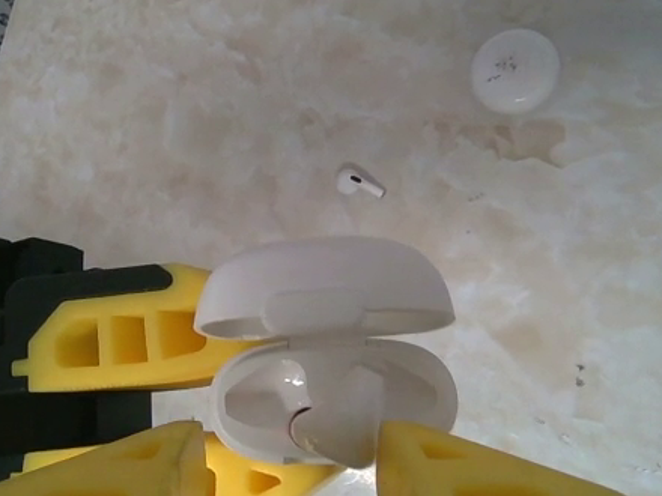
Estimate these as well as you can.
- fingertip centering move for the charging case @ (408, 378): 2.1 cm right and 0.2 cm up
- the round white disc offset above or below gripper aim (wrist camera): 0.8 cm up
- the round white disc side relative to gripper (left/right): right
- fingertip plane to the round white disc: 27.1 cm
